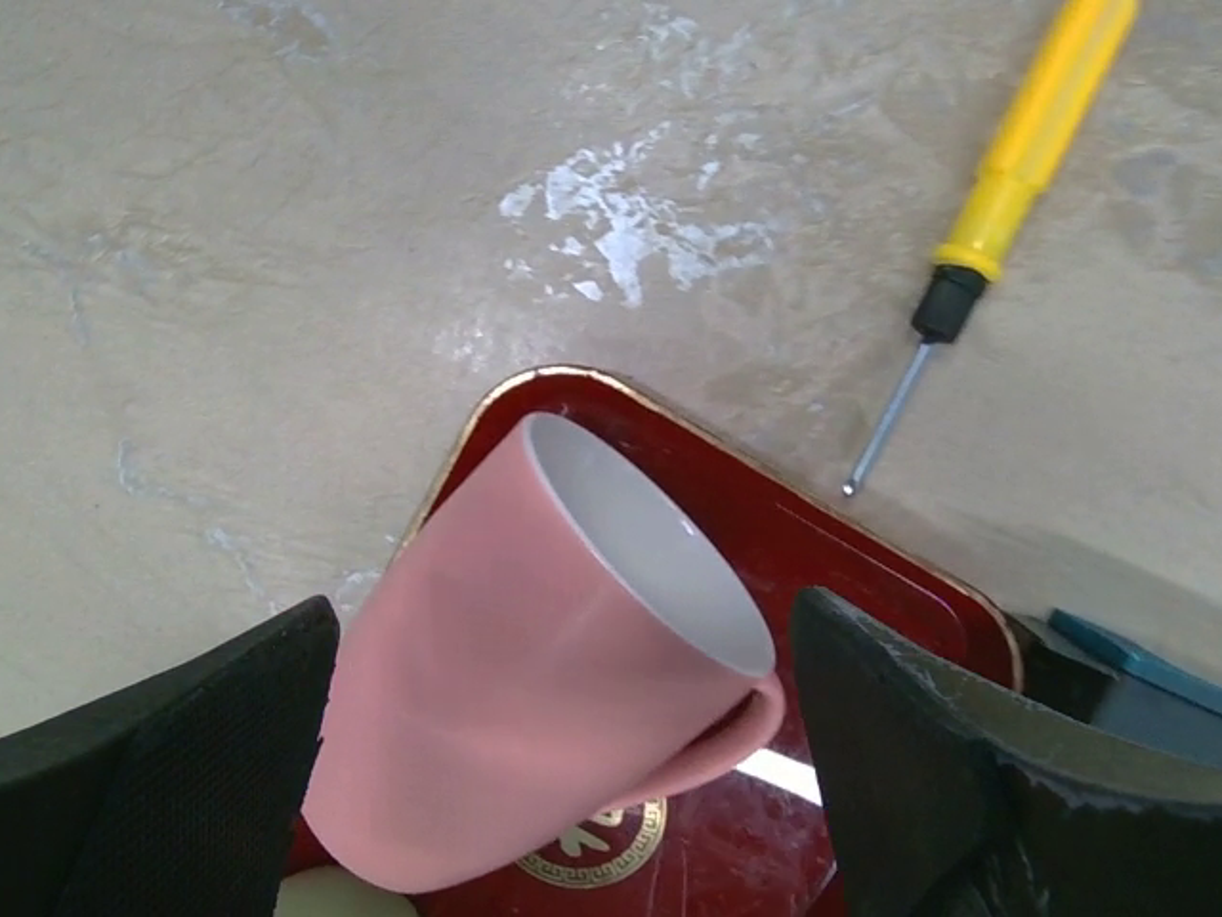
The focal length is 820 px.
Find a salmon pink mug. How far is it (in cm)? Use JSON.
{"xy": [556, 686], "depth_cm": 16.3}
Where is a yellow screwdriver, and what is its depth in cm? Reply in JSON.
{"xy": [1079, 48], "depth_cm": 20.5}
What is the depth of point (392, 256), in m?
0.24
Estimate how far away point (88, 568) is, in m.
0.26
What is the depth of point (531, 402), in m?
0.23
